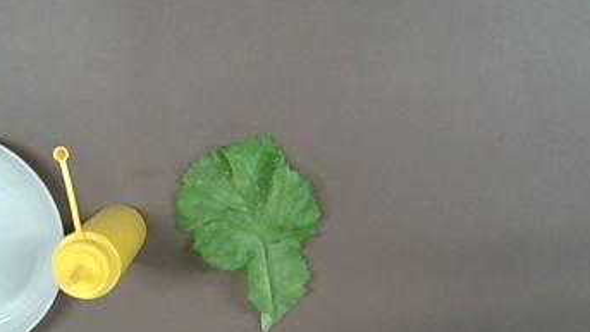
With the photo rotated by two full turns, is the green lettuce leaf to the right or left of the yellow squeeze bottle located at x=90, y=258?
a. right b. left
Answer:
a
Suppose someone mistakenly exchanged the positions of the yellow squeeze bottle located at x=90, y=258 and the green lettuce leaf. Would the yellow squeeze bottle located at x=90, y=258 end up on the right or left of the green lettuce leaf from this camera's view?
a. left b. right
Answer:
b
